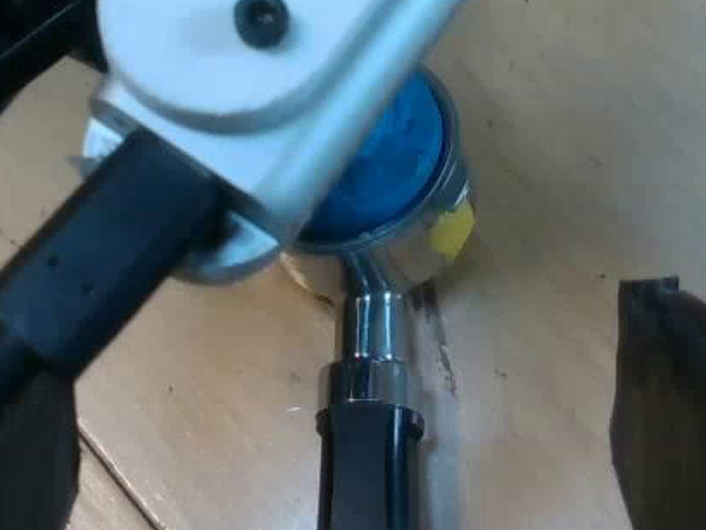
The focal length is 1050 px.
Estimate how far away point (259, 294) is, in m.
0.287
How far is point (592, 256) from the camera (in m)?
0.276
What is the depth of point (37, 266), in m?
0.106
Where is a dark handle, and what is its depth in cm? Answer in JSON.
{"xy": [371, 437], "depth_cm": 23.9}
